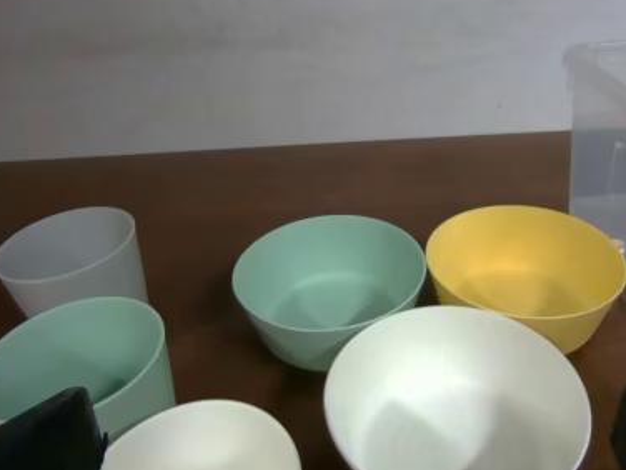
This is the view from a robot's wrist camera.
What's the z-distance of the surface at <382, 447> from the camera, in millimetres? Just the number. 265
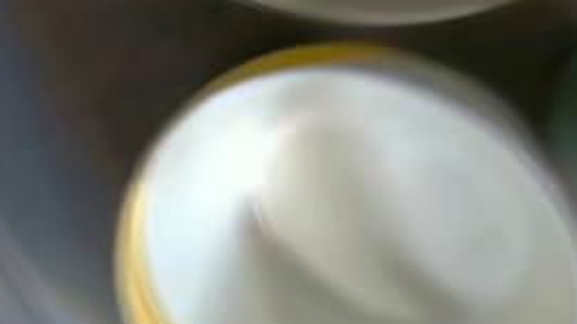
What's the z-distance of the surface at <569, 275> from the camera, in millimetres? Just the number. 164
